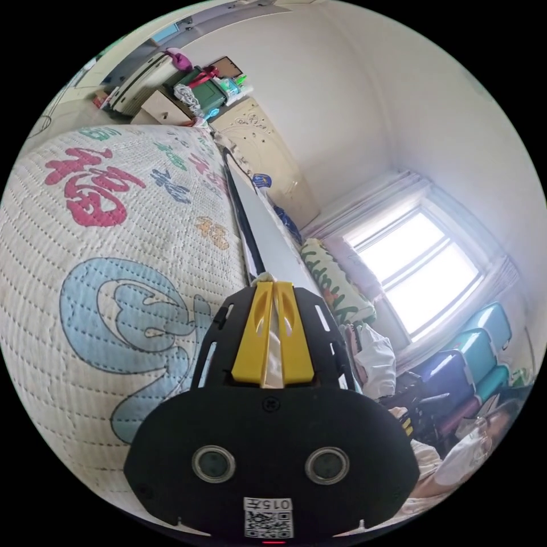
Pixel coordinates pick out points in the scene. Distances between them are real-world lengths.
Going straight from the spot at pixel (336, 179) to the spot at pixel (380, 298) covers 2.2 m.
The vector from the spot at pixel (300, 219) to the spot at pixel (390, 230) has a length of 1.7 m.
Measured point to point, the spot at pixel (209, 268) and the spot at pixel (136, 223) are 0.1 m apart.
